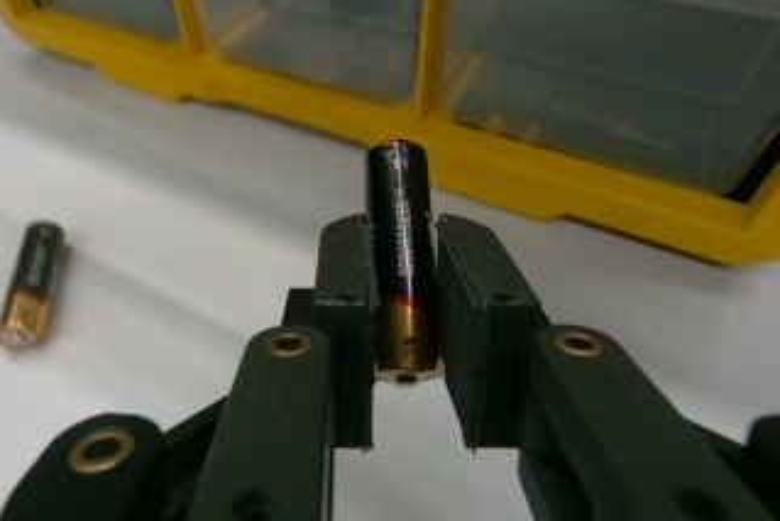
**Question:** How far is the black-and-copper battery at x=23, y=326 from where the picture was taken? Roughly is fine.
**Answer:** Its depth is about 169 mm.

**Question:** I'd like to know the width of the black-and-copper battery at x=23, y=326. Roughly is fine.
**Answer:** Something like 13 mm.

